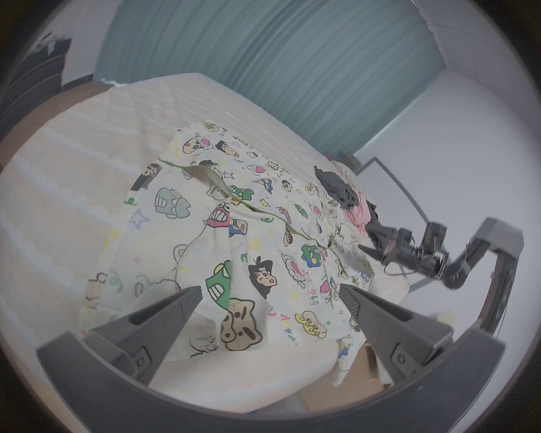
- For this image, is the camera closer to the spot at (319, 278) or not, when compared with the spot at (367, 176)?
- Yes
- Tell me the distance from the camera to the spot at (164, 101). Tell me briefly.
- About 281 mm.
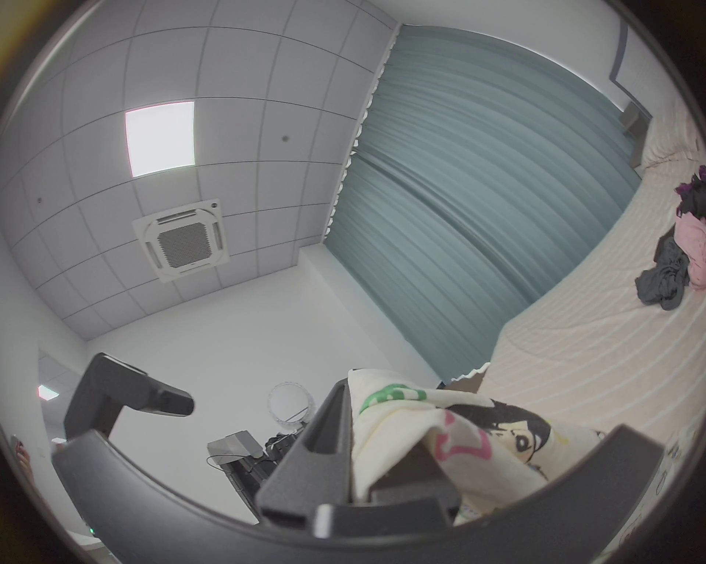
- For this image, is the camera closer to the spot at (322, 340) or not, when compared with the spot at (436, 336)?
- No
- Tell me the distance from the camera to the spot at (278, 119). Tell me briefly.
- About 1400 mm.
